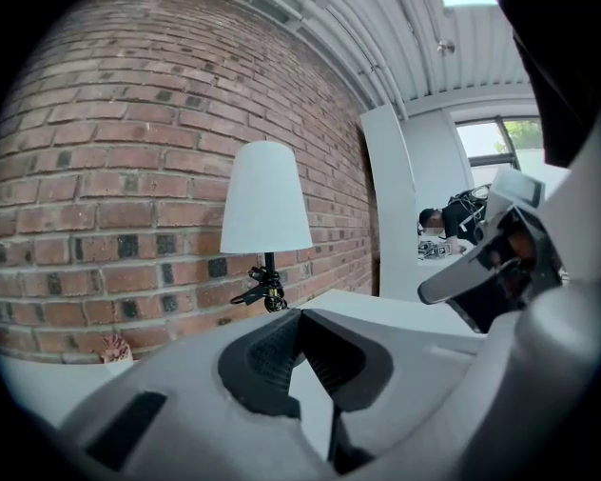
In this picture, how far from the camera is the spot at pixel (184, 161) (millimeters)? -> 238 mm.
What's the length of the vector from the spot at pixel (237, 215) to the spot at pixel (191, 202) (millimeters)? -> 159 mm.
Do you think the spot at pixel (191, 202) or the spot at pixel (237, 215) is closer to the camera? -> The spot at pixel (237, 215).
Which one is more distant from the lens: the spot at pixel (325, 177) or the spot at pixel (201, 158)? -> The spot at pixel (325, 177).
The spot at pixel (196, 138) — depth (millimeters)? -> 248 mm.
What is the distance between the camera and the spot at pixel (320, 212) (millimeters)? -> 560 mm.
